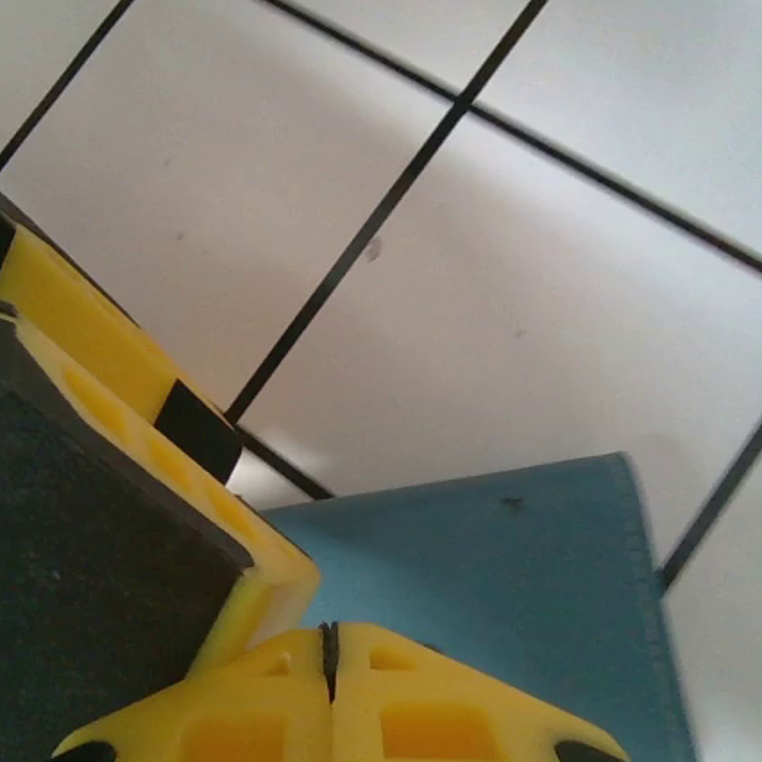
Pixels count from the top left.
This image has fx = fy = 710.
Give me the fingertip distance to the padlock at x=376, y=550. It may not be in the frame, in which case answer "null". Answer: null
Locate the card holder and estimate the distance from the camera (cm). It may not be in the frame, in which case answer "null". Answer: x=496, y=580, 13.9 centimetres
